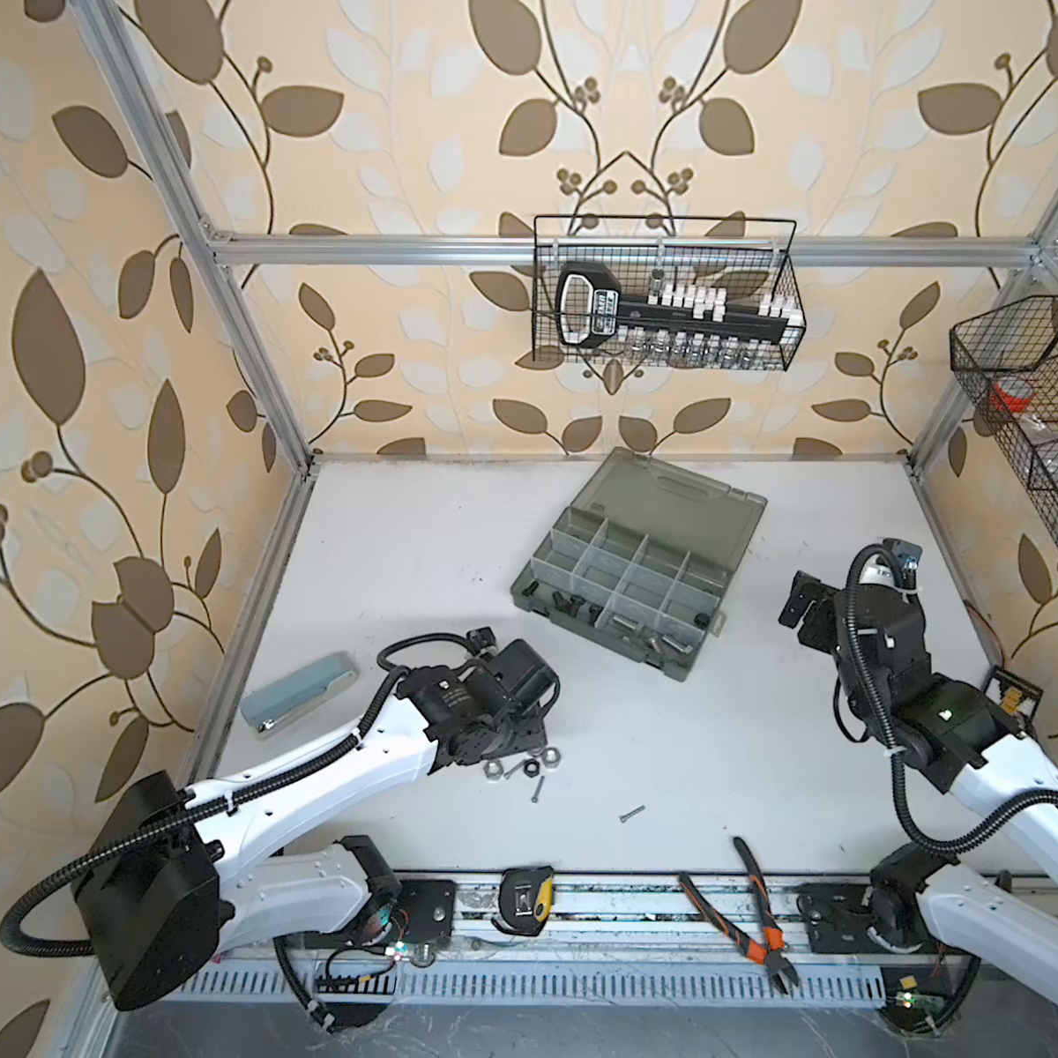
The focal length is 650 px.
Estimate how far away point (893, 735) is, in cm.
54.6
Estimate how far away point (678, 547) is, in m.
1.042
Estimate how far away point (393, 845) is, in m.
0.843
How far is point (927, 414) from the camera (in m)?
1.179
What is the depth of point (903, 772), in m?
0.530
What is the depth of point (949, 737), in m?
0.525
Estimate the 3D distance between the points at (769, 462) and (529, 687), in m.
0.775
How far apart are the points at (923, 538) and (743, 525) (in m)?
0.310
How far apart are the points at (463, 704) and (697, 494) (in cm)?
72.2
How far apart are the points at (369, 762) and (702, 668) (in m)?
0.573
